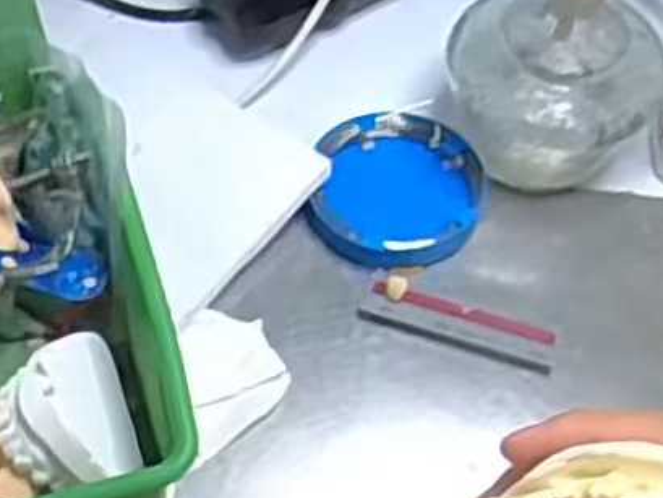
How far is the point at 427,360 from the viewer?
45.4cm

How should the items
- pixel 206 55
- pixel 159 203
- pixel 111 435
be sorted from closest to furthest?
pixel 111 435, pixel 159 203, pixel 206 55

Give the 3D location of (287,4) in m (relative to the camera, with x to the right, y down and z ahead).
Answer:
(-0.021, -0.116, 0.550)

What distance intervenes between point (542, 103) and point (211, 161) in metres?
0.143

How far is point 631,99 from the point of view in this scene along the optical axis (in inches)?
18.63

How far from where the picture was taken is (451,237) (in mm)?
490

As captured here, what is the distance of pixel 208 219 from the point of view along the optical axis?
0.480 meters

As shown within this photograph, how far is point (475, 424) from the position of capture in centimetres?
43.3

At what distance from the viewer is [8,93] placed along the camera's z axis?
0.439 meters

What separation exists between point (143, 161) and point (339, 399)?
0.464 feet

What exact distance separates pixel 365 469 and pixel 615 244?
158mm

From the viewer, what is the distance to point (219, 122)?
0.509 metres

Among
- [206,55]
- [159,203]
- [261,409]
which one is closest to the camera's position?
[261,409]

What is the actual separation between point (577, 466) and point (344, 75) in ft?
0.996

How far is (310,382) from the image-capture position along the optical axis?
1.471ft

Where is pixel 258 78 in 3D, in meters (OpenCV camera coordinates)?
(-0.034, -0.078, 0.528)

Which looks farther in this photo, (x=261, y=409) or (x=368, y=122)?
(x=368, y=122)

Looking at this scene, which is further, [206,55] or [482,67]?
[206,55]

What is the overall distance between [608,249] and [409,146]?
0.325ft

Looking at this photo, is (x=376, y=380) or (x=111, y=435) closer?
(x=111, y=435)

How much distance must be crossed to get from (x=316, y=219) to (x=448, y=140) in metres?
0.073

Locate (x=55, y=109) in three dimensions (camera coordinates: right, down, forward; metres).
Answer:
(-0.107, -0.054, 0.438)

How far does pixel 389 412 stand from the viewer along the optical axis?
0.440 m
